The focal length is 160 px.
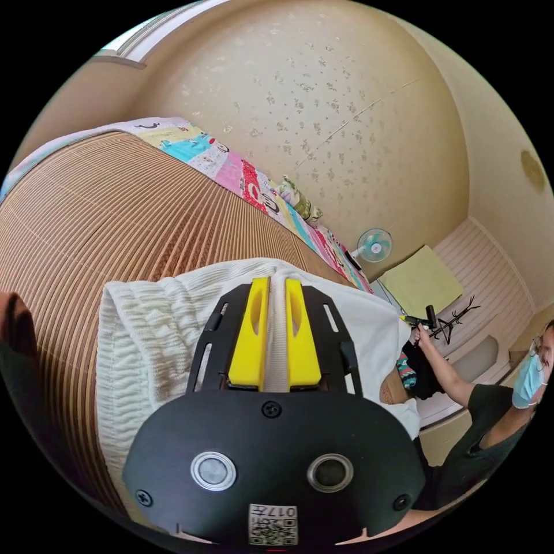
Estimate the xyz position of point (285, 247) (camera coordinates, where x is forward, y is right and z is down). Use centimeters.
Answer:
(57.5, 2.4, -12.4)

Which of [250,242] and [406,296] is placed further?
[406,296]

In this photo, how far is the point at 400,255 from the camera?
212.7cm

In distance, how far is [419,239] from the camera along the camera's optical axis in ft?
6.26

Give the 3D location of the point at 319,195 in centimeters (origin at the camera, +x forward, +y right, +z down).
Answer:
(139.6, 39.4, -82.3)

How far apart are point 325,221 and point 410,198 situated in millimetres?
1181

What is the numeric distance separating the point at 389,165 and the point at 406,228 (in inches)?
38.16

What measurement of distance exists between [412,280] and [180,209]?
9.568 ft

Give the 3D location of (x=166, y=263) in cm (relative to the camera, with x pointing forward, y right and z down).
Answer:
(22.4, -17.9, -3.0)

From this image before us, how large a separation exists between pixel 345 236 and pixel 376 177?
76.5 centimetres

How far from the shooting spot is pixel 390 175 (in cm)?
123.2

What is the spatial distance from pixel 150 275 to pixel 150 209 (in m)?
0.16

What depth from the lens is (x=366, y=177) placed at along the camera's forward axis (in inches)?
49.89

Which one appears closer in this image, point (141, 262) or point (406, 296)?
point (141, 262)

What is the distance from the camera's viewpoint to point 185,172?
404 mm

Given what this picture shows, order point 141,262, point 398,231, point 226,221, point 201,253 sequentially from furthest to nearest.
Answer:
point 398,231, point 226,221, point 201,253, point 141,262

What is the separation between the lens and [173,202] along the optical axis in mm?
305

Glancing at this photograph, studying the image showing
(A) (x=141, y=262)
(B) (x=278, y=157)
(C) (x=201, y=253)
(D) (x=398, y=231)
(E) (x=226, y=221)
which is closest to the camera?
(A) (x=141, y=262)

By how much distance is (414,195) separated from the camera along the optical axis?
1388 mm

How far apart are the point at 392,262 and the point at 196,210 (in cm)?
273.4

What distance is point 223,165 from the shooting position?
67.4 cm

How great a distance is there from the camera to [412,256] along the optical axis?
7.041 ft

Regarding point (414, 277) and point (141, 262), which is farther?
point (414, 277)
